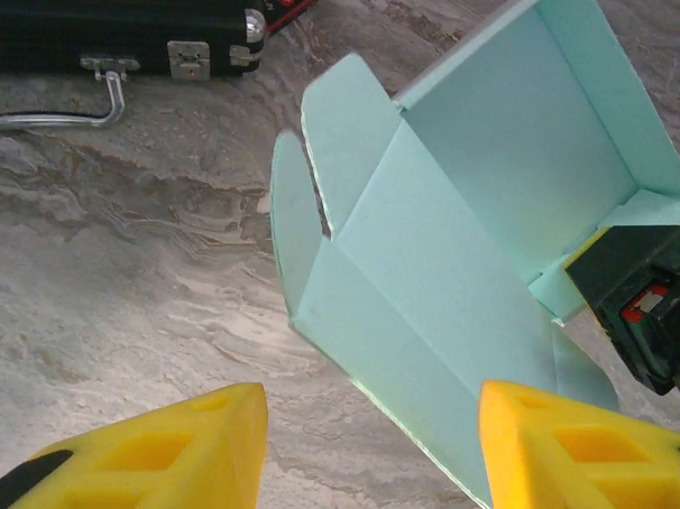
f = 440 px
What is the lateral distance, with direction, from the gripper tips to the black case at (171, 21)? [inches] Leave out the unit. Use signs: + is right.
-5.1
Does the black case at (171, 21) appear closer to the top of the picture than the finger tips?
yes
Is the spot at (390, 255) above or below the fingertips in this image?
above
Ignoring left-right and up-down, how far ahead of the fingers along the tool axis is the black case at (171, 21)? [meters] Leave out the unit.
0.243
